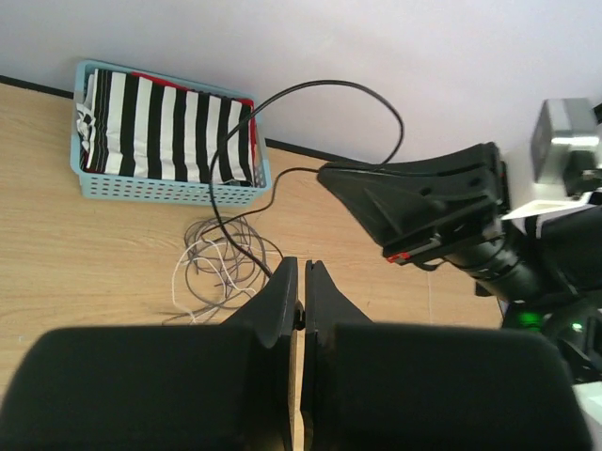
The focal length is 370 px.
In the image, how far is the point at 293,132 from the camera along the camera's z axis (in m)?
0.802

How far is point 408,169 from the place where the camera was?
0.277 metres

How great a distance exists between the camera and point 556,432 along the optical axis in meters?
0.029

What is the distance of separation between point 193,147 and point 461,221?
476mm

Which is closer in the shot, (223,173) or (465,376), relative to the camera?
(465,376)

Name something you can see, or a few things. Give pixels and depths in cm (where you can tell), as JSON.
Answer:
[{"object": "black strand", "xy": [211, 188]}, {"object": "wires", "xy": [221, 264]}, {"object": "light blue basket", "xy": [169, 191], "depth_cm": 57.1}]

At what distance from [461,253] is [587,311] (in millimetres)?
109

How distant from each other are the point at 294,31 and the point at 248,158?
220 mm

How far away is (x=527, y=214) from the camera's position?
25.2cm

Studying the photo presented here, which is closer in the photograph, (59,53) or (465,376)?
(465,376)

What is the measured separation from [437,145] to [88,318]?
81.3 centimetres

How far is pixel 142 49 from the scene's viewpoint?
1.894 feet

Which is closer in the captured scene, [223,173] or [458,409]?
[458,409]

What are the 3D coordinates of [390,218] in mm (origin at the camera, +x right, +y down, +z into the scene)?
(70, -6, 290)

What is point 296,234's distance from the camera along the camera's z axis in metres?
0.716

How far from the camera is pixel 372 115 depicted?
78.0 cm

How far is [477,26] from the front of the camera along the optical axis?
1.975 ft

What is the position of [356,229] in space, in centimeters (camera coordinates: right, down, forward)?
(11.6, 0.7, 79.4)
